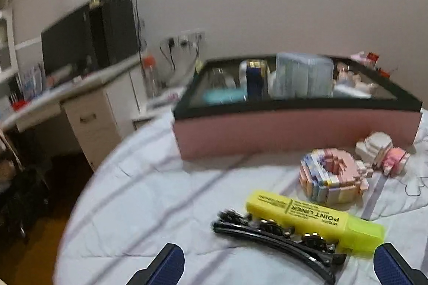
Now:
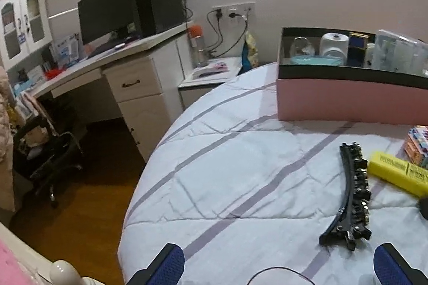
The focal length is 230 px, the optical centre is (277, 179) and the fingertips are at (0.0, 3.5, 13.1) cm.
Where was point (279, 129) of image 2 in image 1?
[178, 170]
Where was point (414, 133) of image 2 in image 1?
[306, 160]
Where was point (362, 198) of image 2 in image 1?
[235, 237]
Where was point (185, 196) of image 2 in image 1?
[96, 237]
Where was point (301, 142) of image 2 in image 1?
[194, 182]
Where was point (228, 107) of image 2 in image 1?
[142, 150]
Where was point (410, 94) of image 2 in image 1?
[311, 117]
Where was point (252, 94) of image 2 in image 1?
[167, 133]
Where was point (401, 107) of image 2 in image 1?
[305, 131]
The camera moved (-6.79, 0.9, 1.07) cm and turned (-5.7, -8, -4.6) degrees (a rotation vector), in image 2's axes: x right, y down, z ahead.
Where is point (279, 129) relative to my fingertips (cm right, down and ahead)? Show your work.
In image 1: (178, 170)
Lens distortion: too large to triangulate
Depth ≈ 21.1 cm
Right of the camera = (x - centre x) · depth / focal length = (279 - 277) · 21.1 / 230 = 0.2 cm
Down from the camera = (y - centre y) · depth / focal length = (129 - 179) · 21.1 / 230 = -4.6 cm
Offset = (right, down, depth) - fingertips = (0.2, -4.6, 21.1) - (0.0, 3.5, 13.1) = (0.2, -8.1, 8.0) cm
Would the fingertips close on that exact spot? no
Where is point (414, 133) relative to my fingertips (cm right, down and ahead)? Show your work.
In image 1: (306, 160)
Lens distortion: too large to triangulate
Depth ≈ 17.3 cm
Right of the camera ≈ 12.0 cm
Down from the camera ≈ -4.0 cm
Offset = (right, down, depth) - fingertips = (12.0, -4.0, 17.3) - (0.0, 3.5, 13.1) = (12.0, -7.5, 4.2) cm
Would the fingertips close on that exact spot? no
